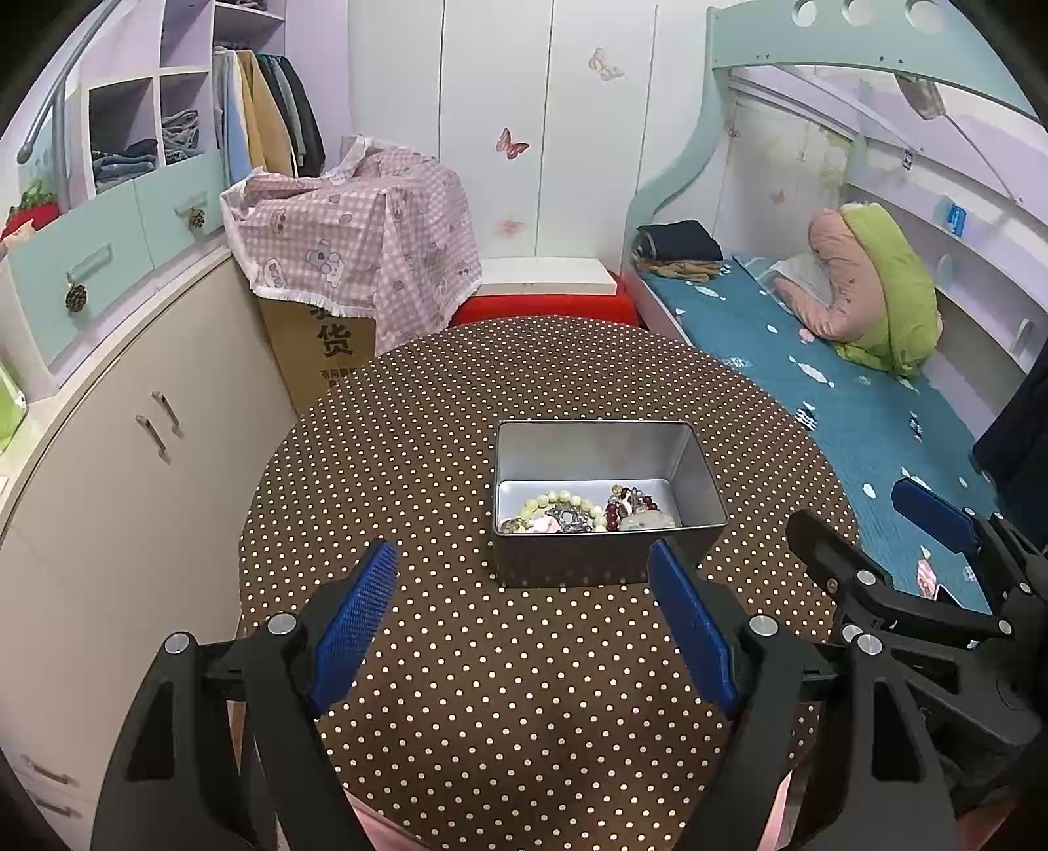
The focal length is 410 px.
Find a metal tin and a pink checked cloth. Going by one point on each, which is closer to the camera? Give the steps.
Metal tin: at (580, 456), depth ≈ 31.2 cm
Pink checked cloth: at (376, 237), depth ≈ 80.5 cm
Depths: 31.2 < 80.5
Closer to the camera: metal tin
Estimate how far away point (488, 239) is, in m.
1.55
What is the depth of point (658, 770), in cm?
17.1
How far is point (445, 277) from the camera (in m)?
1.26
